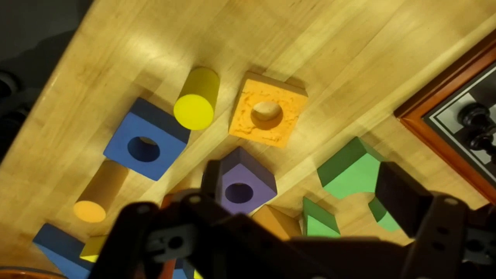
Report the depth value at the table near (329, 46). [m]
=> Maybe 0.307 metres.
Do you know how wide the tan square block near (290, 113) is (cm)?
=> Around 7.4 centimetres, I'd say.
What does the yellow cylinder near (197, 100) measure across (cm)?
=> I'd put it at 3.6 centimetres.
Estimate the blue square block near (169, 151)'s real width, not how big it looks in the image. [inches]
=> 2.9 inches
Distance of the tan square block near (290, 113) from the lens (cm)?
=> Its depth is about 32.9 centimetres.
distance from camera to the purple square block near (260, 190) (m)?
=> 0.374 metres, roughly.
